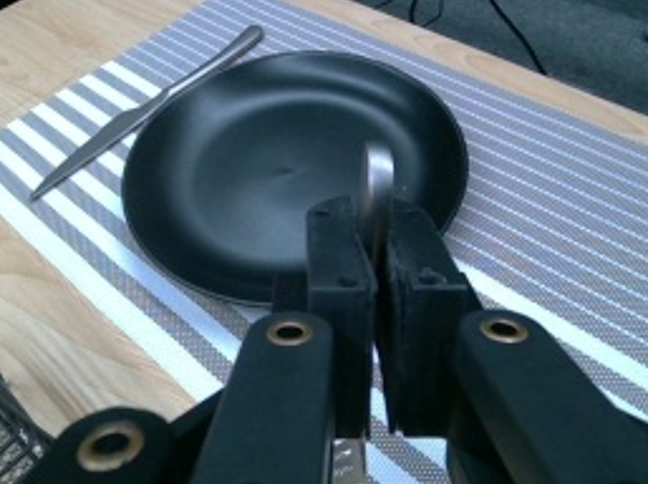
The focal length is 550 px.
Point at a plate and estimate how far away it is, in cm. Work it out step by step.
Location: (276, 160)
Opposite edges: (133, 231), (443, 104)
Span in pixels = sqrt((443 - 133)**2 + (231 - 104)**2) = 335 px
True span ~ 20.8 cm
Distance = focal length * true span / span in pixels = 550 * 20.8 / 335 = 34.1 cm
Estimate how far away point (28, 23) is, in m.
0.510
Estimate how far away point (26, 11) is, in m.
0.525
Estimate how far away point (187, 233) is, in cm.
32.4
